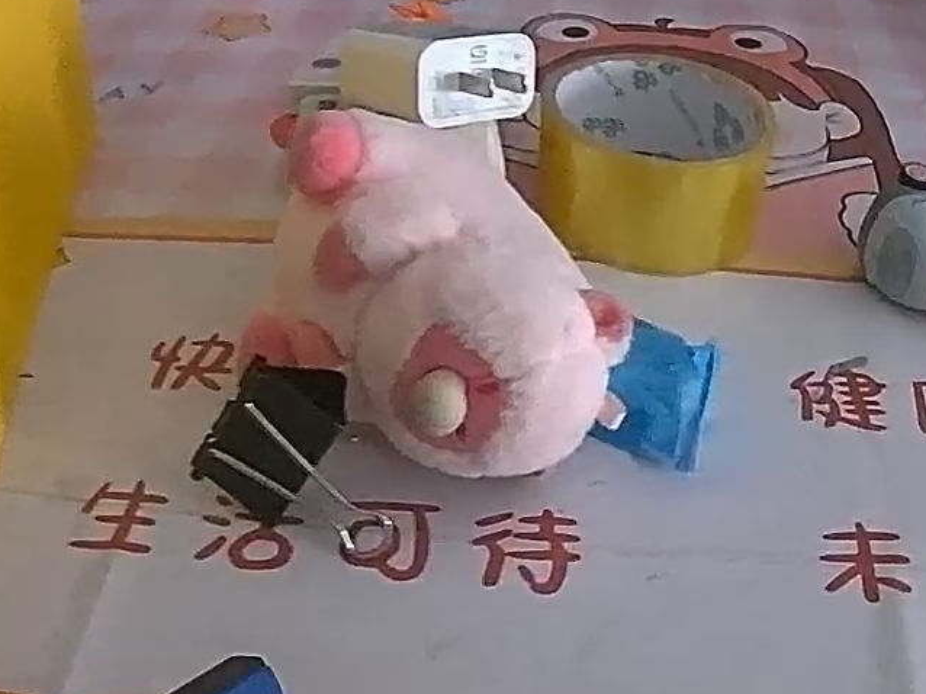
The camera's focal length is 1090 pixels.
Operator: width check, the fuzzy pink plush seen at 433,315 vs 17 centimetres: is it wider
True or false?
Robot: false
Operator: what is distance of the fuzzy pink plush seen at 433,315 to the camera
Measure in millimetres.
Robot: 244
